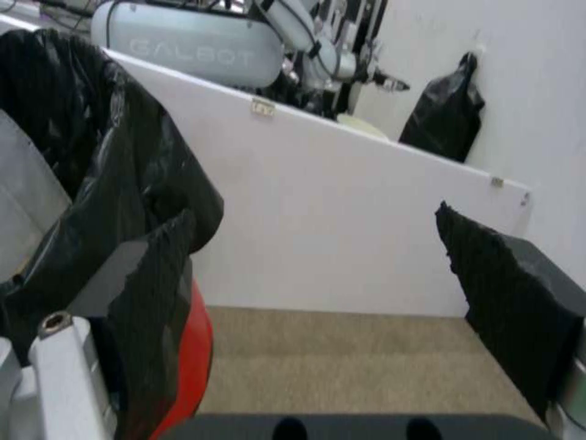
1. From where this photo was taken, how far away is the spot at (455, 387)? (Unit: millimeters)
799 millimeters
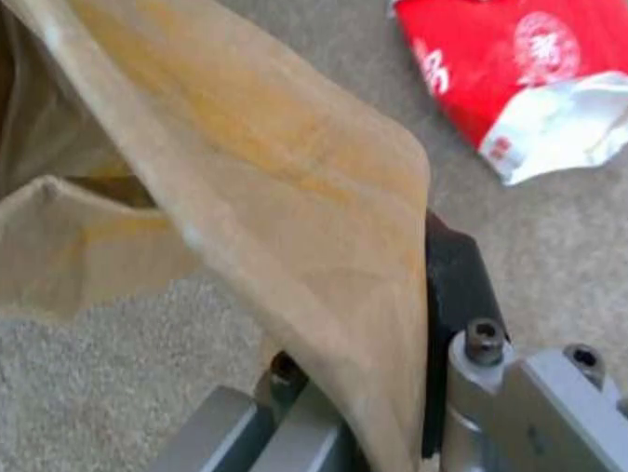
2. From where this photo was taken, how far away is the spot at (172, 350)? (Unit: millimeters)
239 millimeters
